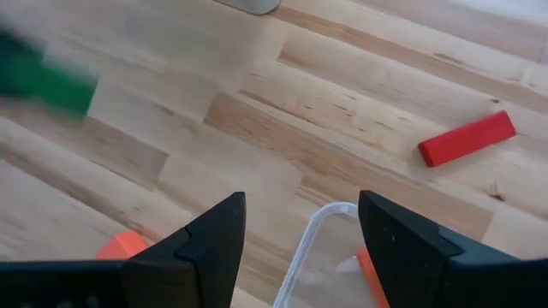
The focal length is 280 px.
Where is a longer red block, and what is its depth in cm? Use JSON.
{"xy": [480, 133], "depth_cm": 24.6}
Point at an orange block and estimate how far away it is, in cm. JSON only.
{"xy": [126, 244], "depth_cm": 26.0}
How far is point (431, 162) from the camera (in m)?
0.250
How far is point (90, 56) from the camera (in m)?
0.319
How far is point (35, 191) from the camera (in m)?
0.307
